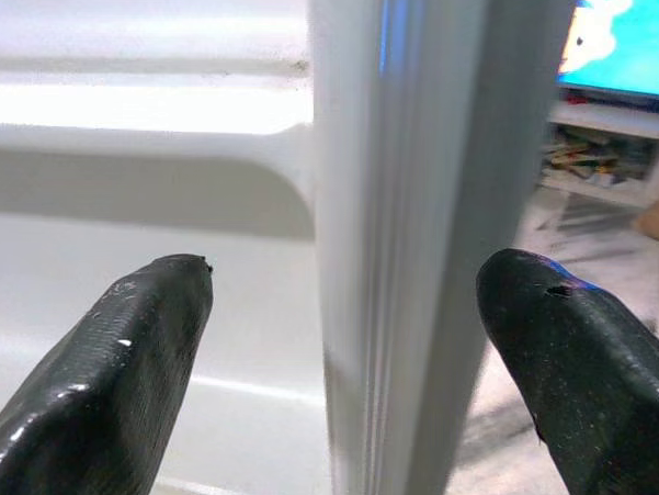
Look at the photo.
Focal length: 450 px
Estimate depth: pixel (518, 260).
1) 55 millimetres 2) 94 millimetres
Answer: 2) 94 millimetres
Estimate depth: pixel (163, 424).
1) 76 millimetres 2) 45 millimetres
Answer: 1) 76 millimetres
Estimate depth: pixel (496, 308).
1) 187 millimetres 2) 96 millimetres
Answer: 2) 96 millimetres
Estimate depth: pixel (547, 348).
1) 76 millimetres 2) 43 millimetres
Answer: 1) 76 millimetres
Estimate depth: pixel (560, 283).
1) 79 millimetres 2) 143 millimetres
Answer: 1) 79 millimetres
Estimate depth: pixel (59, 348).
1) 40 millimetres 2) 64 millimetres
Answer: 2) 64 millimetres
How far off is pixel (182, 297) from whoever took this picture?
1) 82 millimetres 2) 176 millimetres
Answer: 1) 82 millimetres
What's the 3D distance pixel (547, 348) to pixel (560, 283)?
Answer: 12 millimetres.
